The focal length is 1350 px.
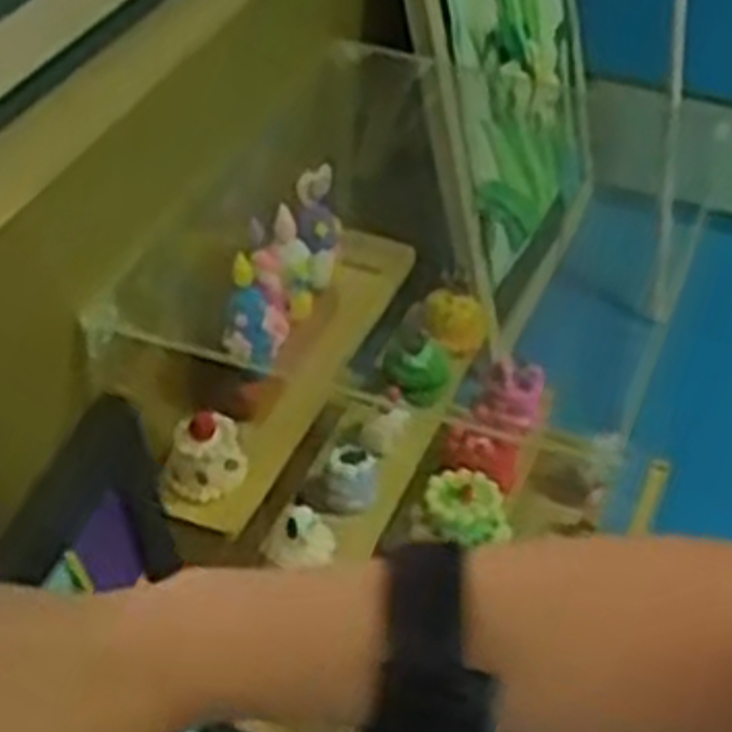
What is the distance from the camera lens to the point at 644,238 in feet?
3.820

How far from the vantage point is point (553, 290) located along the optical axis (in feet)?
3.432

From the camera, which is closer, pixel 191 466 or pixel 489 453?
pixel 191 466

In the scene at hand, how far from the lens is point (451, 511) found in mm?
771

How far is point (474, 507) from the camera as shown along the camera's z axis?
77.0 centimetres

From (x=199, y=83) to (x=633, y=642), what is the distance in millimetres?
596

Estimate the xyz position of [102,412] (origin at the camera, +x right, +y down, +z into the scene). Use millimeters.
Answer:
(-105, 19, 540)

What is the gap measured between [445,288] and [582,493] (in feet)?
0.536

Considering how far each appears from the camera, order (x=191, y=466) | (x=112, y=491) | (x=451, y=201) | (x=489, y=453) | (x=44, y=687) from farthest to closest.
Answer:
(x=451, y=201), (x=489, y=453), (x=191, y=466), (x=112, y=491), (x=44, y=687)

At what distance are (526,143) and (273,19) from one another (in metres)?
0.226

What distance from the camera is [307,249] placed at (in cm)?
76.8

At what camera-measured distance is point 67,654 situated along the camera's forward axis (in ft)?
1.300

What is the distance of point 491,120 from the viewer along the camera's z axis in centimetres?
92.9

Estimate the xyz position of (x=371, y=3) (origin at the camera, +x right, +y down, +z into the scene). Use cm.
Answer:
(0.3, -22.4, 84.5)

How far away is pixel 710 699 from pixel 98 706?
0.181 m

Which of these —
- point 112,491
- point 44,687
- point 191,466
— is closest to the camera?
point 44,687

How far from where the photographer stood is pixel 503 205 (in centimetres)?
95.3

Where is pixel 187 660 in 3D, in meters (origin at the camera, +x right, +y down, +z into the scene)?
(-0.054, 0.088, 0.403)

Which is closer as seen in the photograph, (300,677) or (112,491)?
(300,677)

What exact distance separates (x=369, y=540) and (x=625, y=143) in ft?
1.828

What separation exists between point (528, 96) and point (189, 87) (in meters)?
0.250

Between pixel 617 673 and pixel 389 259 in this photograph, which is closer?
pixel 617 673

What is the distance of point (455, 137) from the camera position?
0.894 metres
